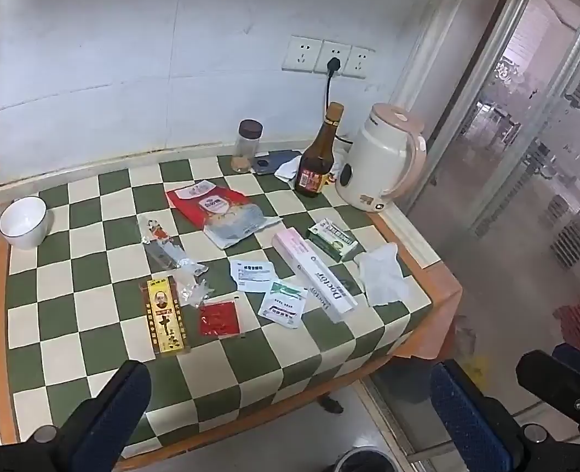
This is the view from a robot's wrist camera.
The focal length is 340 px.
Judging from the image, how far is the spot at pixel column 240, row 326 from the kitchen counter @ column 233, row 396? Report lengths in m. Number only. 0.117
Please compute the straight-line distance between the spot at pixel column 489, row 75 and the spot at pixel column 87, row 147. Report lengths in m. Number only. 0.975
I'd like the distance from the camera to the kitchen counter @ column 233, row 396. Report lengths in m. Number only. 0.482
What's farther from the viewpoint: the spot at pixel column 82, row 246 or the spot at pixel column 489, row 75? spot at pixel column 489, row 75
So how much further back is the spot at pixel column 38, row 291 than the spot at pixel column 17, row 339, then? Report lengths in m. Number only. 0.065
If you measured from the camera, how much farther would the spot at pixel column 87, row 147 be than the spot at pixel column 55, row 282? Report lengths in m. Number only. 0.130
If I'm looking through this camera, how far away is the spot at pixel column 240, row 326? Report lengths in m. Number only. 0.539
